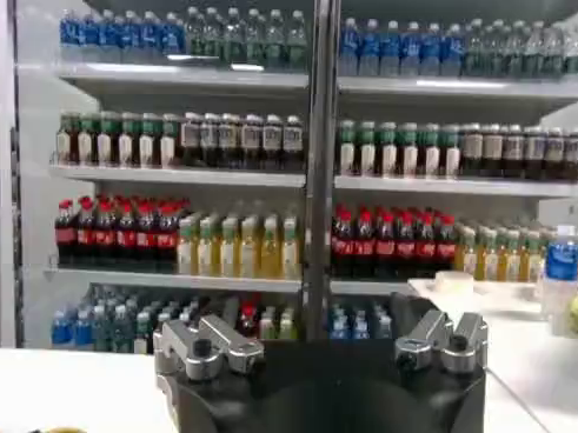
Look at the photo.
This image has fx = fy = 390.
- What's the length of the vector from the surface at <377, 322> to the surface at <151, 320>? Reply in plain English.
- Around 79 centimetres, point to point.
- how far is the surface at <120, 199> from the surface at <78, 178> in real life
Reply in plain English.
- My estimate is 22 centimetres.
- what is distance between the surface at <87, 150> and the surface at <17, 31>
Reply in plain English.
- approx 40 centimetres
- How far is the surface at <78, 178> from where the picture was taken? Reply in plain English.
- The depth is 139 centimetres.
